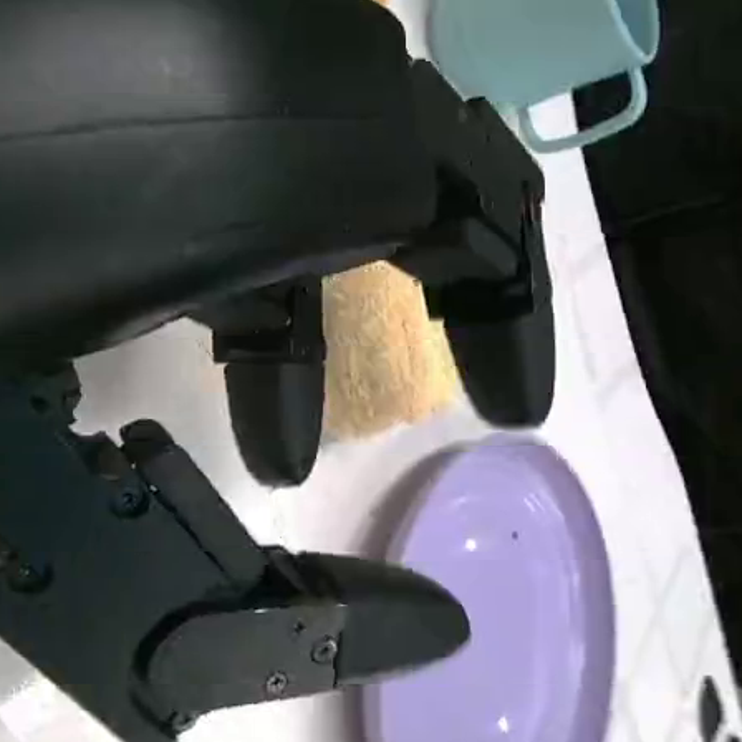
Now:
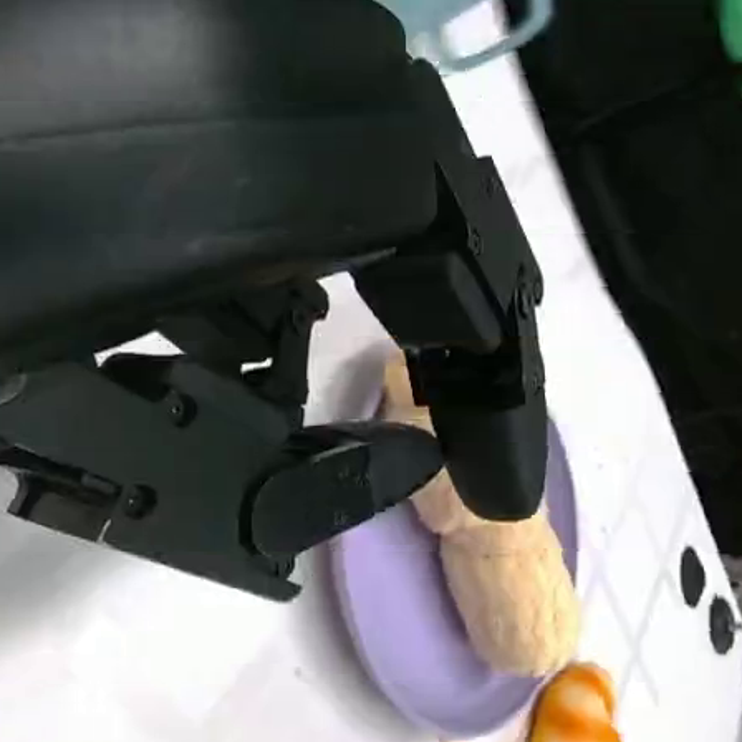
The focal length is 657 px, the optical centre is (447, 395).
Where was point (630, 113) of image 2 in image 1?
[670, 220]
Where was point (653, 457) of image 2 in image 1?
[679, 576]
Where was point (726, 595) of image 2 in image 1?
[740, 735]
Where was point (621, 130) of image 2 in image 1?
[660, 235]
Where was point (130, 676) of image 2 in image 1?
out of view
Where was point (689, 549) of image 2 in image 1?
[708, 679]
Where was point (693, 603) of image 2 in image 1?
out of view
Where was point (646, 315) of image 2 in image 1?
[667, 421]
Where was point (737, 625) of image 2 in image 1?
out of view
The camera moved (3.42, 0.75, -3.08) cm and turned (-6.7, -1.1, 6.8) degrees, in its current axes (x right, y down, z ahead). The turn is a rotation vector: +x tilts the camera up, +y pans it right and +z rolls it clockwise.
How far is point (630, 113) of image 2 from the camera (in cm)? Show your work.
Same point in image 1: (670, 220)
Lens distortion: small
Without the rotation = (670, 220) rotated by (6.7, 1.1, -6.8) degrees = (666, 106)
Disparity in x = 666 - 630 = 36 px
Pixels from centre = 666 - 447 = 219 px
Depth = (focal length · move right - pixels from centre · move ahead) / disparity = (657 · 3.42 - 219 · (-3.08)) / 36 = (2246.94 - (-674.52)) / 36 = 2921.46 / 36 = 81.2 cm
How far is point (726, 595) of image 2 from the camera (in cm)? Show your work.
Same point in image 1: (740, 735)
Lens distortion: too large to triangulate
Depth ≈ 68.5 cm
